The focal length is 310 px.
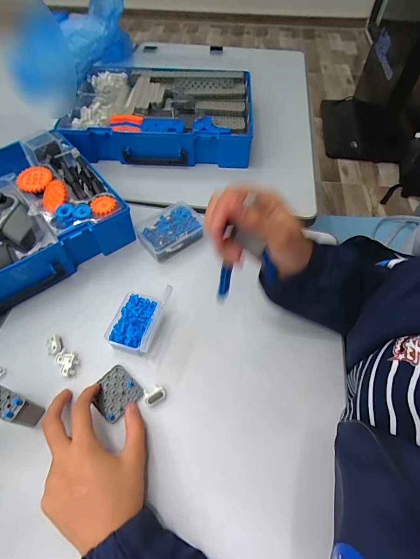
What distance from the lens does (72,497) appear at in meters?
0.268

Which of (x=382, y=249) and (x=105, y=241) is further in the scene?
(x=382, y=249)

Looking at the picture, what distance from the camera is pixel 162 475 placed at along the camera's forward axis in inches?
12.39

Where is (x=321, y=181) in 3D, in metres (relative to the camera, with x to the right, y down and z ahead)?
(0.540, -0.475, 1.485)

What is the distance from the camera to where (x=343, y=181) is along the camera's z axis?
150.3cm

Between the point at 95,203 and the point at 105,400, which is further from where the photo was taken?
the point at 95,203

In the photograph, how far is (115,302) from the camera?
443 mm

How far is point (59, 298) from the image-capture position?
0.436 m

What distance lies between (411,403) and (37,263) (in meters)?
0.421

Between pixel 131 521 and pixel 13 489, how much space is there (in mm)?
154

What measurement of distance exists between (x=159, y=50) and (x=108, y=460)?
41.52 inches

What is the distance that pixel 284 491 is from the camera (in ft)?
1.004

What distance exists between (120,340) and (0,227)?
0.257 meters

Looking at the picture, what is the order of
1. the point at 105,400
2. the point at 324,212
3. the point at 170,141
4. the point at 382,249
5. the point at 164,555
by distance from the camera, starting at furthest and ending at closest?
the point at 324,212, the point at 382,249, the point at 170,141, the point at 105,400, the point at 164,555

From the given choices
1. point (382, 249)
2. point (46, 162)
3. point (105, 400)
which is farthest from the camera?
point (382, 249)

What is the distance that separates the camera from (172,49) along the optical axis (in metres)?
0.906

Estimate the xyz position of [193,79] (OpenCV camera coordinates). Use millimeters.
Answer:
(-36, -434, 665)

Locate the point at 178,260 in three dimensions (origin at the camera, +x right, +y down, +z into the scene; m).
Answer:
(-0.048, -0.029, 0.466)

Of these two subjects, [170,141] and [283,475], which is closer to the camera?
[283,475]

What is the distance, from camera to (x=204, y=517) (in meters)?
0.297

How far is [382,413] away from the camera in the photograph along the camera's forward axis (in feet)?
0.705

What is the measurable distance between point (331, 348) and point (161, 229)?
29.7 cm

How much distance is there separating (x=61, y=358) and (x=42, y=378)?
0.031m
